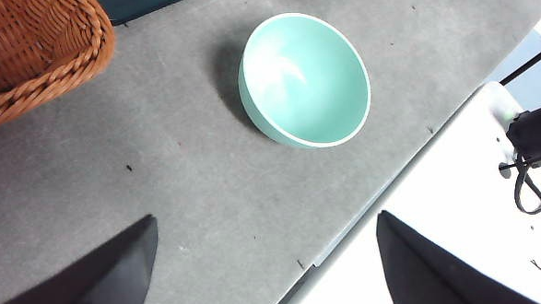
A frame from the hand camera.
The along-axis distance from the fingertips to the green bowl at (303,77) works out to 30 centimetres.
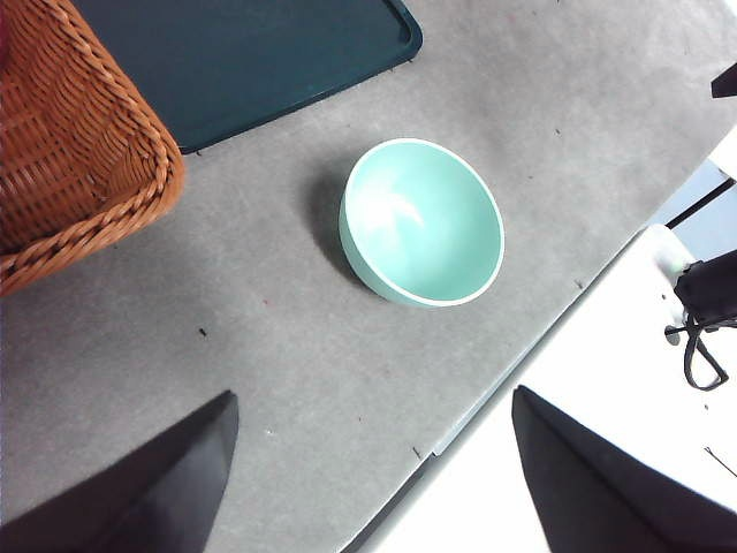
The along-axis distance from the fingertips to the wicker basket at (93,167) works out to 20 centimetres.
